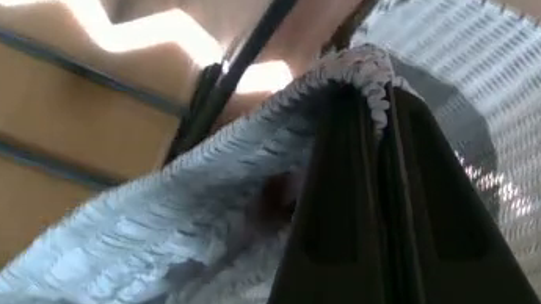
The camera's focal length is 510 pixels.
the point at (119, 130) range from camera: 29 inches
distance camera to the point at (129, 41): 31 inches
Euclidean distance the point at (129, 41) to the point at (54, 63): 4 inches
